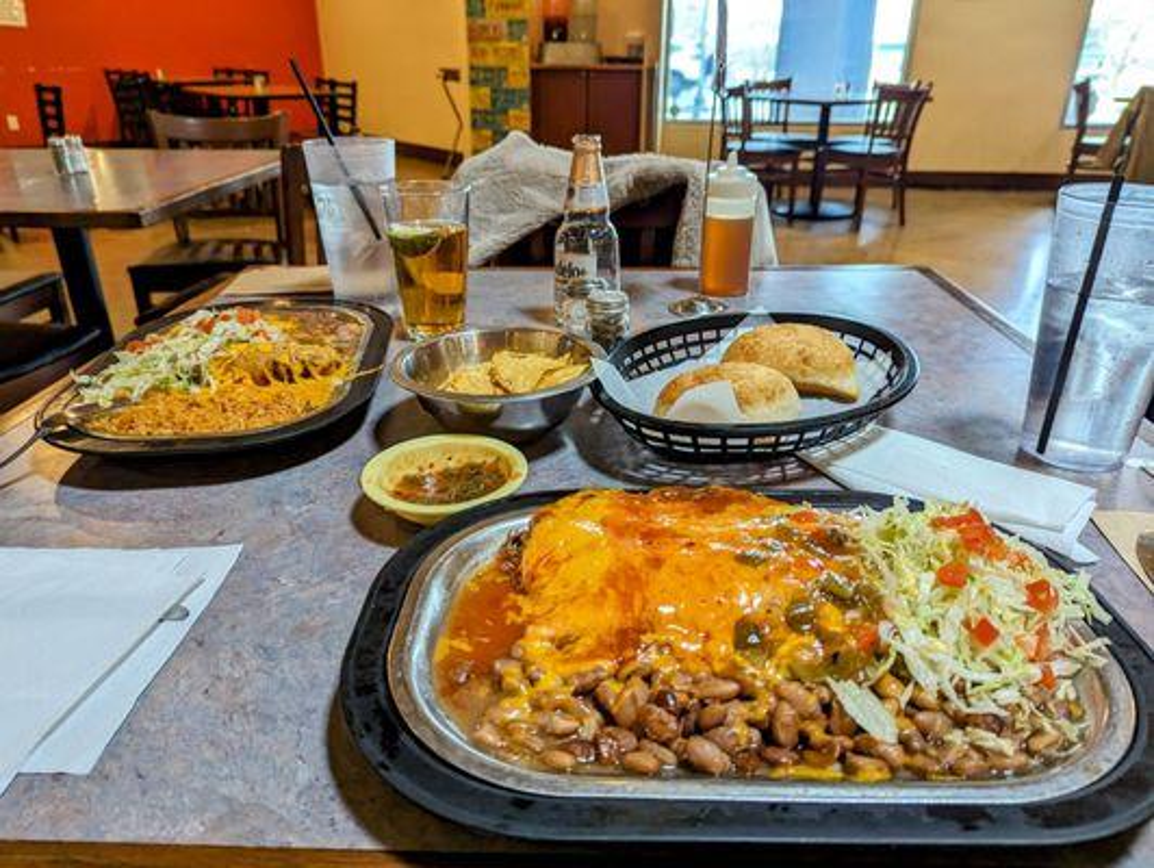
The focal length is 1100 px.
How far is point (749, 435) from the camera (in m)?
0.69
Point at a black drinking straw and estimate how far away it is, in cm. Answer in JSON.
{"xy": [1085, 285], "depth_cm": 71.2}
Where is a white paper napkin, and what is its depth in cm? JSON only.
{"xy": [964, 482], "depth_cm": 69.7}
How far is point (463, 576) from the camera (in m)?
0.60
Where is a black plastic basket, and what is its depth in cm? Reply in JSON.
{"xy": [751, 435], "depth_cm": 69.1}
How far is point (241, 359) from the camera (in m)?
0.85
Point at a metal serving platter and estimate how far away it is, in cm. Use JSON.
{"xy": [228, 441], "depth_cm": 73.4}
